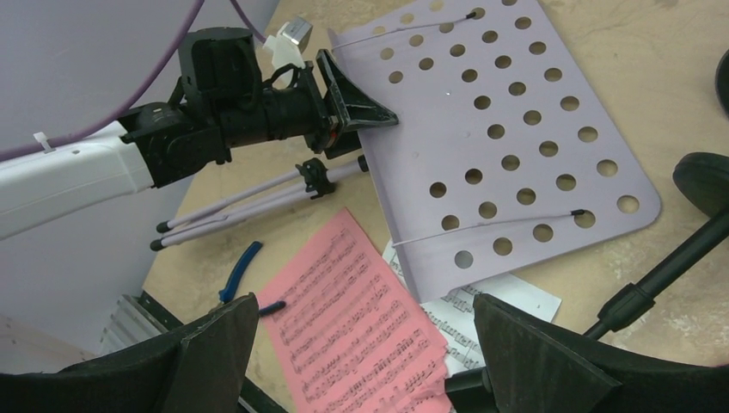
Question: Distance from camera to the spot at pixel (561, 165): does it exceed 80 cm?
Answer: no

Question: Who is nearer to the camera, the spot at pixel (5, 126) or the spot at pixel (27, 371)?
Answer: the spot at pixel (27, 371)

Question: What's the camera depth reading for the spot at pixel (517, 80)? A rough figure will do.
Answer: 45 cm

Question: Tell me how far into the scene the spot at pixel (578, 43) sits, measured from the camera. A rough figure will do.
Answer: 46 cm

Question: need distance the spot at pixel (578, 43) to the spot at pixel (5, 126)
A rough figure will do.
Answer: 80 cm

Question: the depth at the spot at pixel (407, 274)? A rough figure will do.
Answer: 42 cm

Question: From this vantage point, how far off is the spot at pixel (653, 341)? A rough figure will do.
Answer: 34 cm

